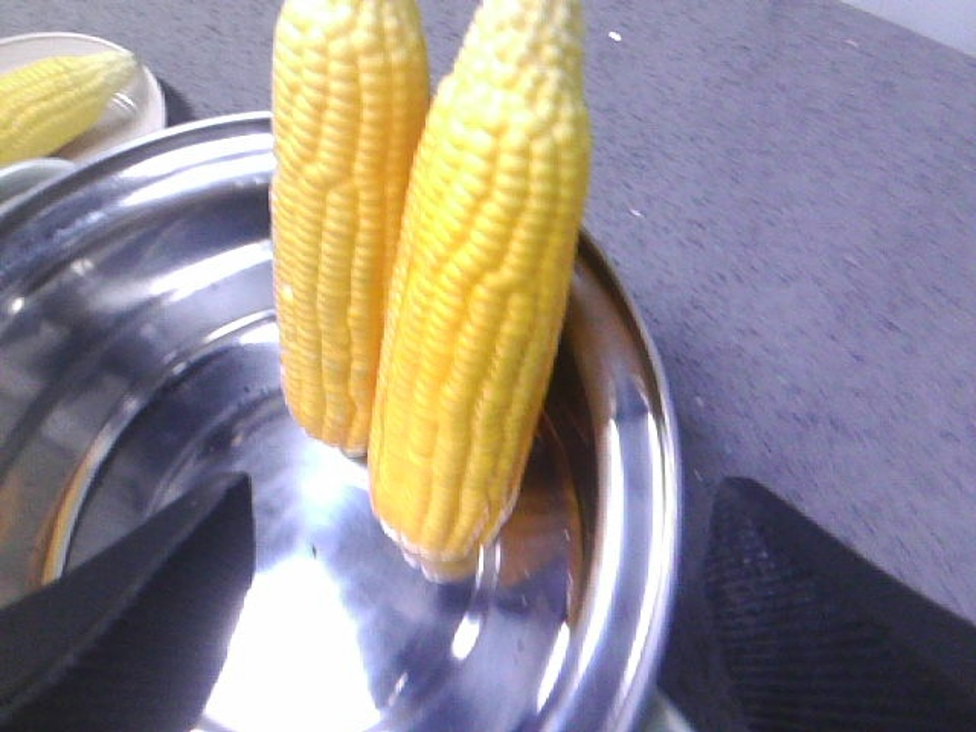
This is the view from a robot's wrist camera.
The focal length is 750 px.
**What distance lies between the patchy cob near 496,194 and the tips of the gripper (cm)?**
About 8.1 cm from the patchy cob near 496,194.

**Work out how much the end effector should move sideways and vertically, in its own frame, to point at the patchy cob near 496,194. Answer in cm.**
The gripper should go 0.2 cm to the right and 4.0 cm up.

